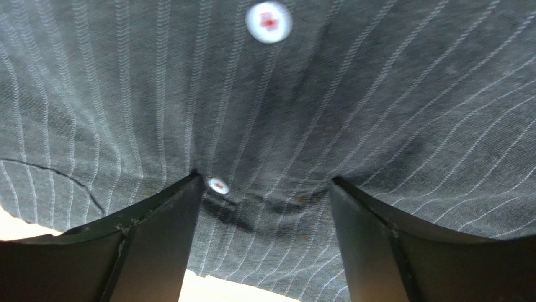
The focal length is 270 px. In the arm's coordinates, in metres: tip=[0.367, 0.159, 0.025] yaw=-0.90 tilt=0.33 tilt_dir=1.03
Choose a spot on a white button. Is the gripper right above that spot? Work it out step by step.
White button: pixel (218, 186)
Going straight down, the gripper lands at: (263, 181)
Error right in the picture ≈ -0.022 m
Error up in the picture ≈ 0.005 m
Picture right, in the arm's axes = (cos(yaw), sin(yaw)) = (cos(-0.90), sin(-0.90)) = (0.622, -0.783)
Picture up, in the arm's axes = (-sin(yaw), cos(yaw)) = (0.783, 0.622)
Move = error right · picture right + error up · picture up = -0.022 · (0.622, -0.783) + 0.005 · (0.783, 0.622) = (-0.010, 0.020) m
Goal = tip + move = (0.367, 0.159) + (-0.010, 0.020) = (0.357, 0.179) m
Length of the move = √((-0.010)² + 0.020²) = 0.022 m
Lined up (within 0.02 m)? 0.022 ≥ 0.02, so no
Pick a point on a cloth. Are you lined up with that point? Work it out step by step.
Cloth: pixel (377, 95)
Going straight down, the gripper lands at: (263, 181)
Error right in the picture ≈ 0.044 m
Error up in the picture ≈ 0.059 m
Picture right, in the arm's axes = (cos(yaw), sin(yaw)) = (cos(-0.90), sin(-0.90)) = (0.622, -0.783)
Picture up, in the arm's axes = (-sin(yaw), cos(yaw)) = (0.783, 0.622)
Move = error right · picture right + error up · picture up = 0.044 · (0.622, -0.783) + 0.059 · (0.783, 0.622) = (0.074, 0.002) m
Goal = tip + move = (0.367, 0.159) + (0.074, 0.002) = (0.441, 0.161) m
Length of the move = √(0.074² + 0.002²) = 0.074 m
Lined up (within 0.02 m)? 0.074 ≥ 0.02, so no
